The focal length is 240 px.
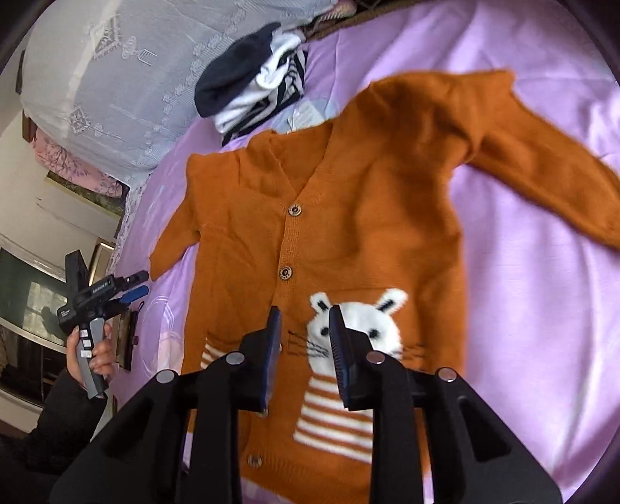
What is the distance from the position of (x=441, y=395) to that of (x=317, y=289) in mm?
138

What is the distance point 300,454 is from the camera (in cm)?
13.9

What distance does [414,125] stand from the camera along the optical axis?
154mm

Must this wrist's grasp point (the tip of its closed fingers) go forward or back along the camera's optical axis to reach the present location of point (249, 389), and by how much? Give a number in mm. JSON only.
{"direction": "back", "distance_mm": 62}

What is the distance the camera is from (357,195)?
195 millimetres

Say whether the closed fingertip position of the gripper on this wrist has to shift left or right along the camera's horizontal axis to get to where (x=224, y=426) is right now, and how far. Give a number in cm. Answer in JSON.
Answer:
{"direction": "left", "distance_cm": 2.3}

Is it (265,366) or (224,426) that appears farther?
(265,366)

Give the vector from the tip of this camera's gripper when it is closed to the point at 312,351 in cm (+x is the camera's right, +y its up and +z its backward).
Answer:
(0.3, -3.9, -4.4)

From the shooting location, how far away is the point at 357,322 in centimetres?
15.8

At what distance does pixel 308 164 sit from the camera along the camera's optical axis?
239 millimetres

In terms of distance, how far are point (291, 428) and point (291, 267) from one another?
0.460 feet

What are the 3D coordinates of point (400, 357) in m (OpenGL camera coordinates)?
(0.060, -0.067, -0.135)

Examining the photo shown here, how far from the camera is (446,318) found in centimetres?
12.3

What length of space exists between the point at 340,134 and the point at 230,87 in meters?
0.239

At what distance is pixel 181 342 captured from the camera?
286 mm

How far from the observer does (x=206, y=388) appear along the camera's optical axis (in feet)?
0.200

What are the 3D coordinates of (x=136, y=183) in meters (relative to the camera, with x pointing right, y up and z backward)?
(-0.852, 0.348, -0.937)

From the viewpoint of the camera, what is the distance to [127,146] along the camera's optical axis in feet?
2.423

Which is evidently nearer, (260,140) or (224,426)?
(224,426)

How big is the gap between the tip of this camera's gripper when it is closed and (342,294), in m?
0.051

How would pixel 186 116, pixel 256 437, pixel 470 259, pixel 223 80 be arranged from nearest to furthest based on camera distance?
pixel 470 259
pixel 256 437
pixel 223 80
pixel 186 116

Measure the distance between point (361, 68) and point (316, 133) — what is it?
0.503ft

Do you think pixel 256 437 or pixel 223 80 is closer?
pixel 256 437

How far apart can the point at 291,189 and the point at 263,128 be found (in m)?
0.207

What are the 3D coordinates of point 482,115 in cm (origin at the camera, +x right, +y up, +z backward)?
(13.0, 10.2, -11.8)

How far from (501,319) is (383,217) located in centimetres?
11.5

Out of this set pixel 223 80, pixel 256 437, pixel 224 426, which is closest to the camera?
pixel 224 426
